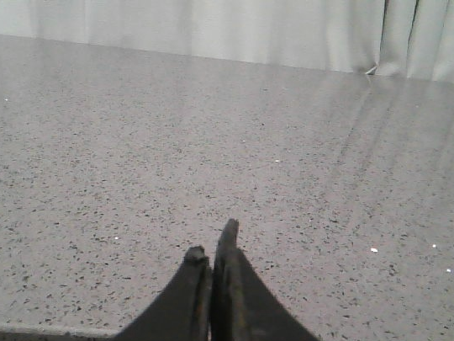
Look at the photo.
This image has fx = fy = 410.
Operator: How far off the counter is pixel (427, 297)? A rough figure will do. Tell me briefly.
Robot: Its height is 0 cm.
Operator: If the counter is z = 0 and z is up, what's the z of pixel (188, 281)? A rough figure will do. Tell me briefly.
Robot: Its height is 8 cm.
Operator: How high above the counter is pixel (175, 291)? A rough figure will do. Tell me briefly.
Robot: Its height is 9 cm.
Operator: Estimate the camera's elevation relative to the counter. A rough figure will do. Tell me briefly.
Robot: The camera is at 15 cm.
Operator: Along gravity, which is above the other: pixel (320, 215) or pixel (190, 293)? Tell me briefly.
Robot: It's pixel (190, 293).
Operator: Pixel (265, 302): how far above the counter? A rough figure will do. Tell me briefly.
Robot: Its height is 9 cm.
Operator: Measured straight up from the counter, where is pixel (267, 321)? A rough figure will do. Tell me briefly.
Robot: Its height is 9 cm.
